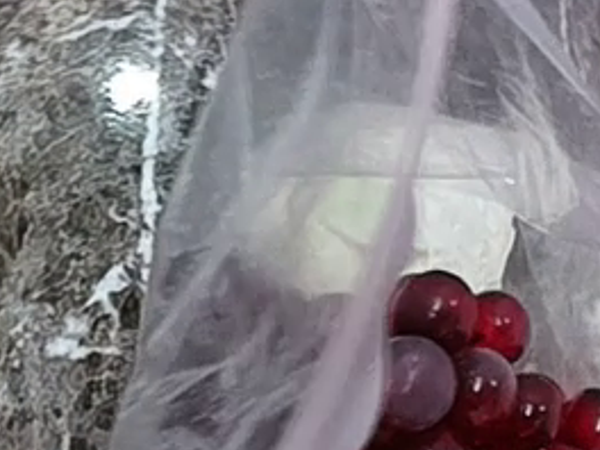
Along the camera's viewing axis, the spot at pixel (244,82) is 0.328 m out.
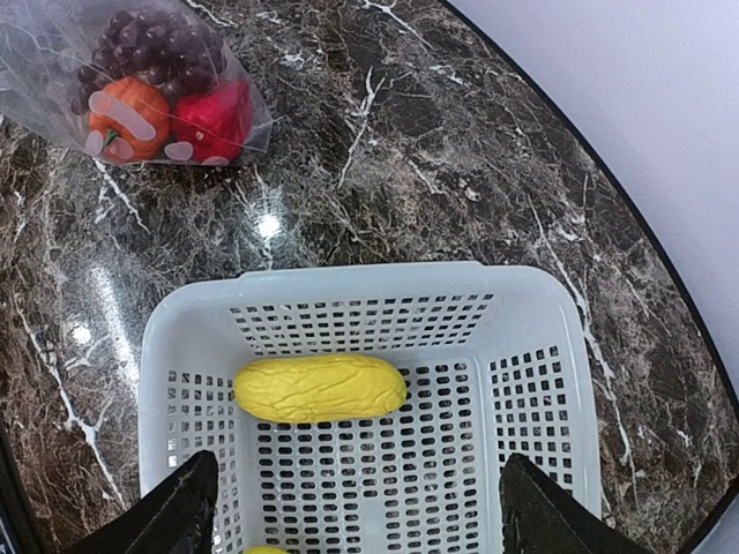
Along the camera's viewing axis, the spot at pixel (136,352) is 0.304 m out.
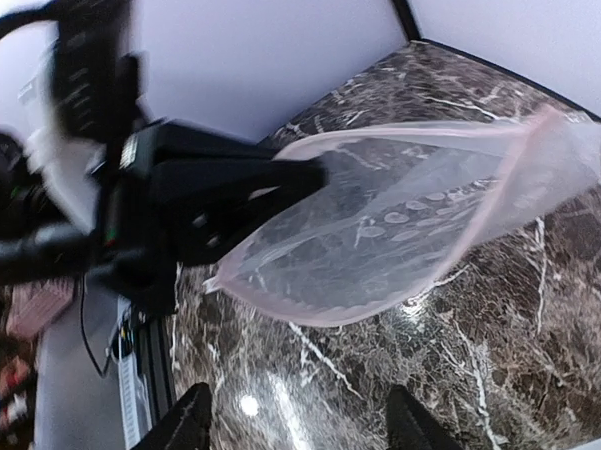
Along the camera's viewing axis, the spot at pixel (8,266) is 0.135 m out.
